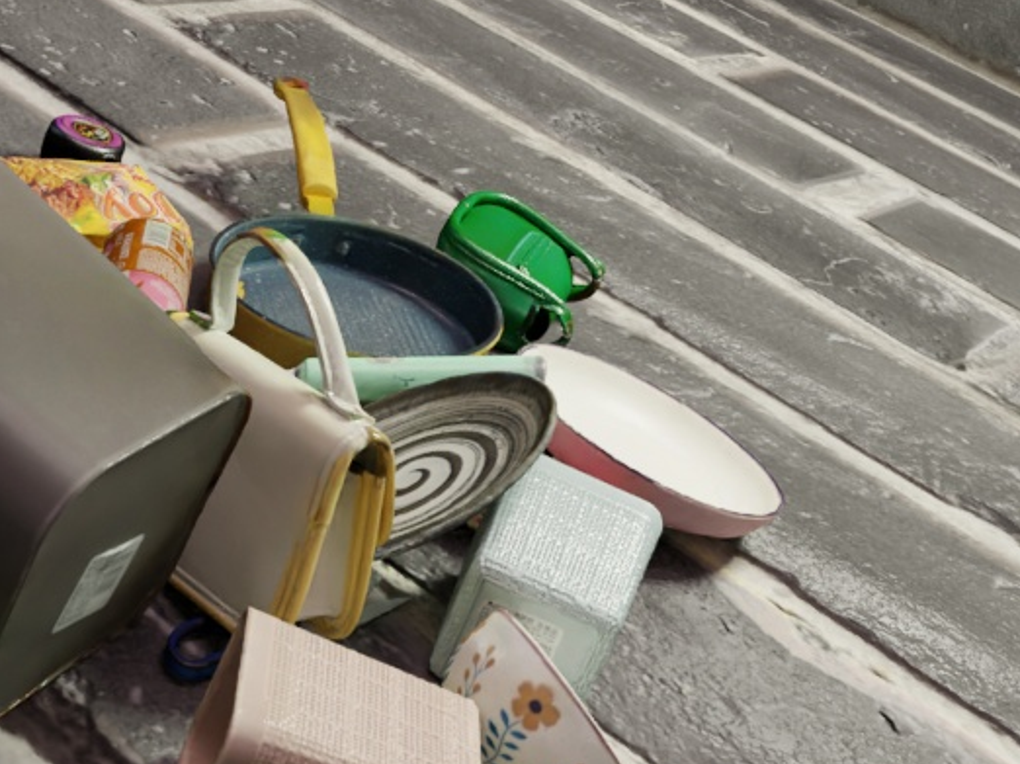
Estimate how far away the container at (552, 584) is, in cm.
92.3
